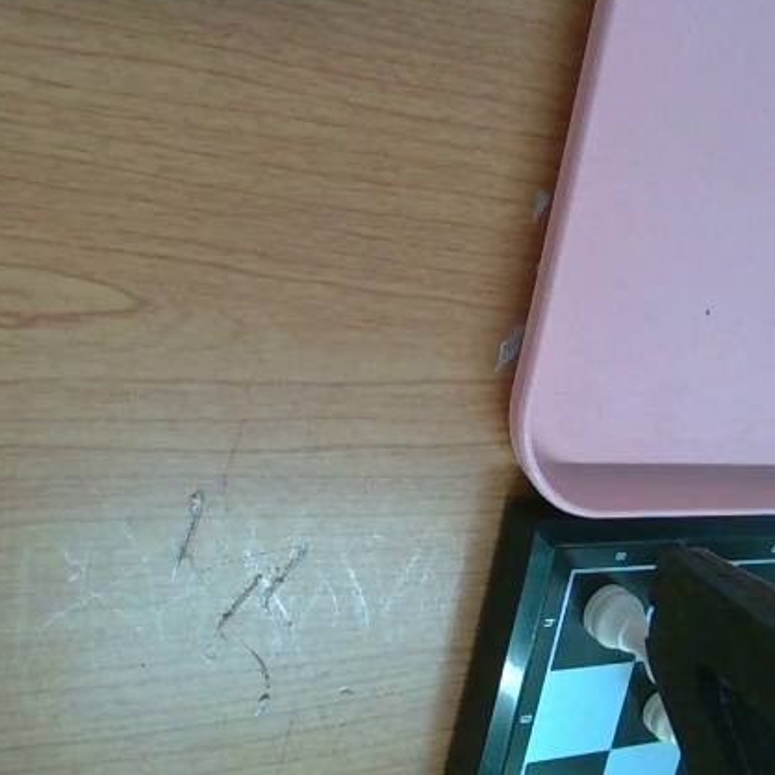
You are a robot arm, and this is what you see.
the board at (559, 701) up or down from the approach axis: down
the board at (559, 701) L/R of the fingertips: right
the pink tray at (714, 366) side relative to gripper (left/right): right
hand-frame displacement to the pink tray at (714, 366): right by 12.2 cm; down by 3.0 cm; forward by 12.4 cm
